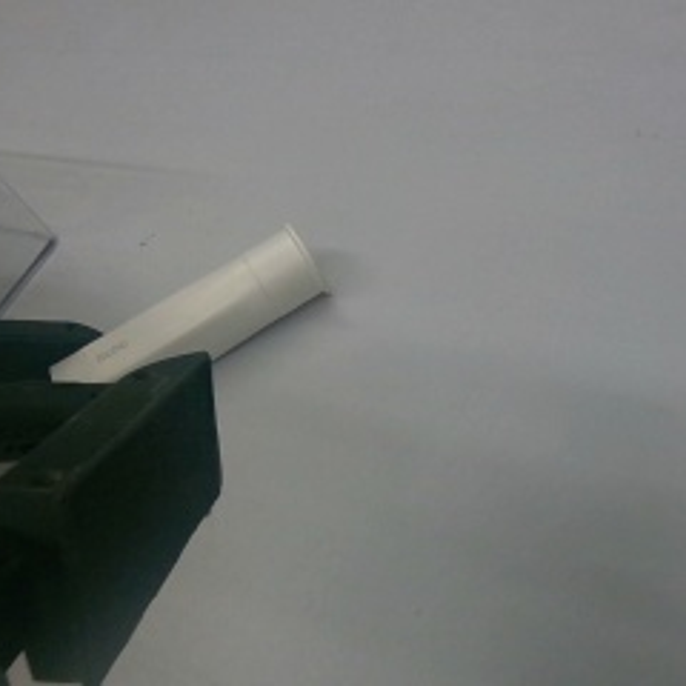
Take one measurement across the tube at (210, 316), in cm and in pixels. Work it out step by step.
Actual span ≈ 7.5 cm
Opposite edges: (98, 382), (312, 257)
Apparent span = √((312 - 98)² + (382 - 257)²) = 248 px
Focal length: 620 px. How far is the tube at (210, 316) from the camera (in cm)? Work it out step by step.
Depth = focal length × actual span / apparent span = 620 × 7.5 / 248 = 18.8 cm
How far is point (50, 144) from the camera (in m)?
0.298
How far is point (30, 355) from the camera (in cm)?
18.7
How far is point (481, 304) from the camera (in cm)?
19.9
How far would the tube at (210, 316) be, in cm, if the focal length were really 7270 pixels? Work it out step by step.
Depth = focal length × actual span / apparent span = 7270 × 7.5 / 248 = 219.9 cm
